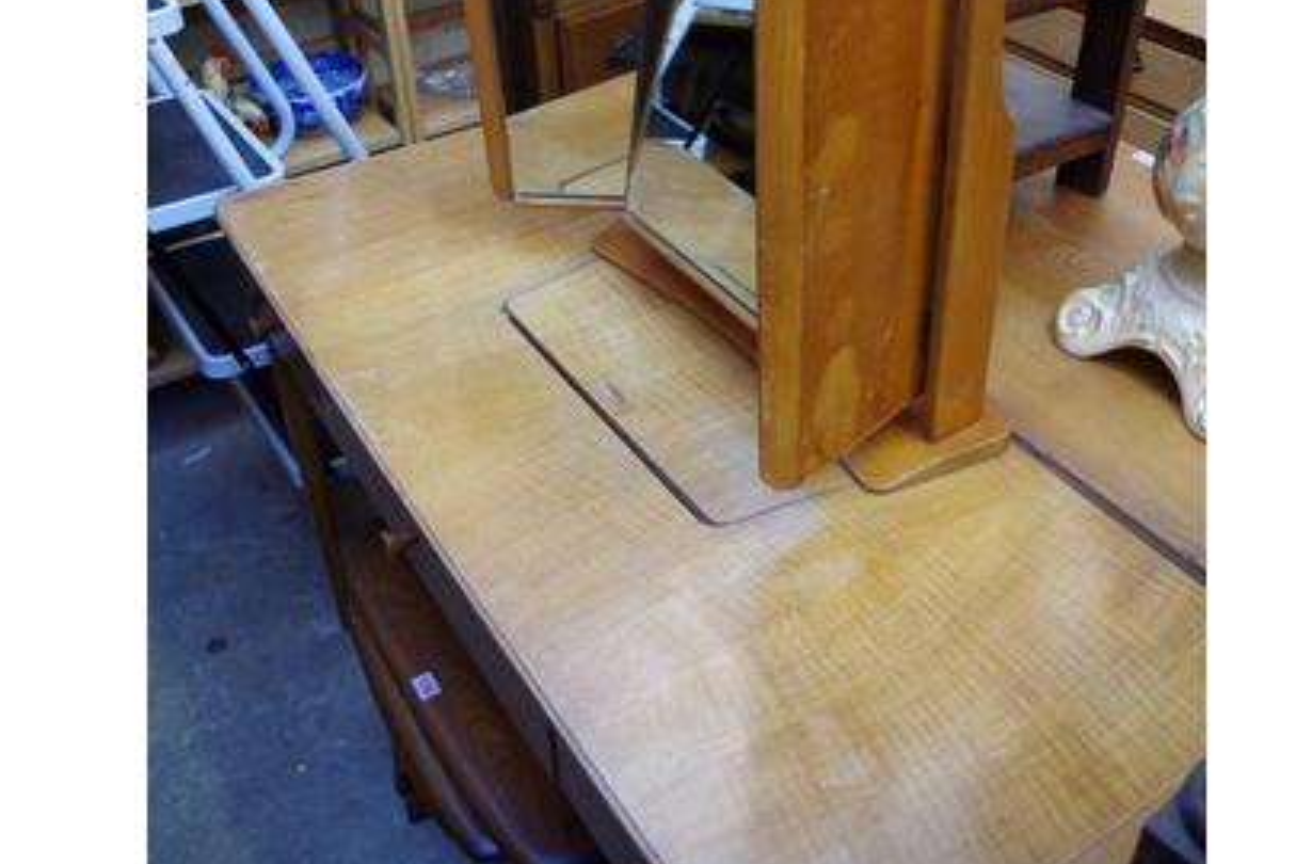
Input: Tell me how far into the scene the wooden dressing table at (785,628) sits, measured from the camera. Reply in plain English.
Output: Measured from the camera, the wooden dressing table at (785,628) is 1.30 m away.
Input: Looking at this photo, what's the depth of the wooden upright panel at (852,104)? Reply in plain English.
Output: The camera is separated from the wooden upright panel at (852,104) by 1.22 m.
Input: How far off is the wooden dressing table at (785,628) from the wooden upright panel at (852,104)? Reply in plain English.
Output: The wooden upright panel at (852,104) and the wooden dressing table at (785,628) sit about 0.41 m from each other.
